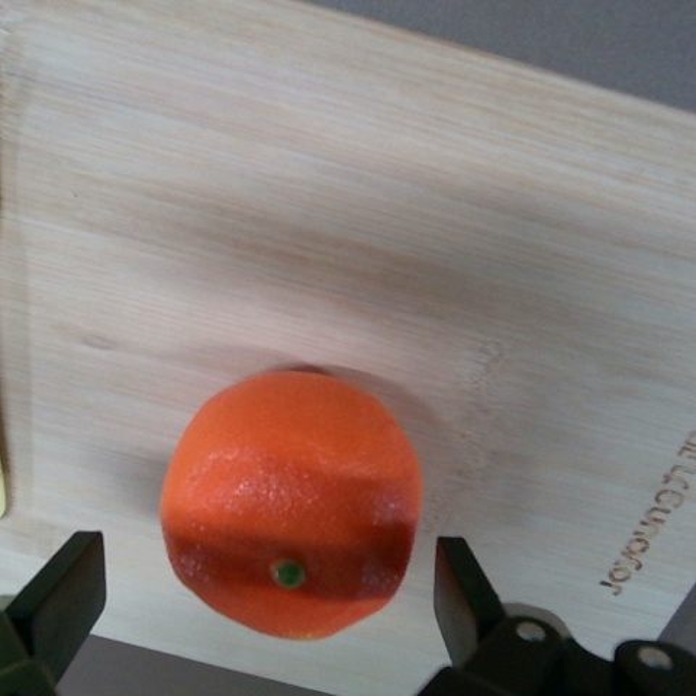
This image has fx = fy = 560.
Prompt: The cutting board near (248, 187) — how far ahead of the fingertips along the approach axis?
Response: 0.7 cm

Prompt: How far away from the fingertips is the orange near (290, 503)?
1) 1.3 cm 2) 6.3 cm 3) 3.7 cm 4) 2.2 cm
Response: 3) 3.7 cm

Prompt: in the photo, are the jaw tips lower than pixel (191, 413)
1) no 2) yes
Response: 2) yes

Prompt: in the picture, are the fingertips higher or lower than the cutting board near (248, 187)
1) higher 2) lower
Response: 2) lower

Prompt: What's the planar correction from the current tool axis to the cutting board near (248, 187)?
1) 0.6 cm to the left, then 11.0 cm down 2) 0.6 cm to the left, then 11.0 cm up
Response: 2) 0.6 cm to the left, then 11.0 cm up

